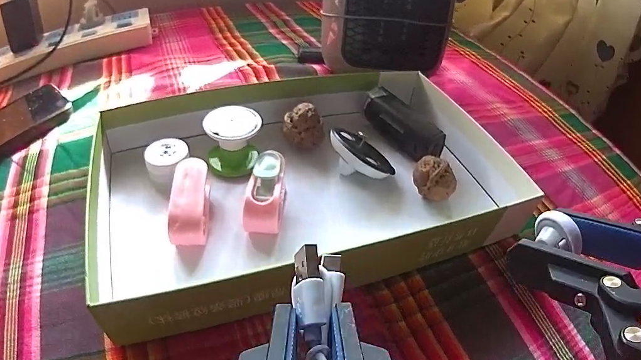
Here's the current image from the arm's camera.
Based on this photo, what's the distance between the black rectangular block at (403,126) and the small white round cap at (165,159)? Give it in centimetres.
15.2
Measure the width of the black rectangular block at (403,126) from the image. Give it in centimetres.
3.0
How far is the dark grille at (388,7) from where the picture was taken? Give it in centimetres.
28.1
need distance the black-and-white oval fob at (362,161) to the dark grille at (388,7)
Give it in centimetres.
15.7
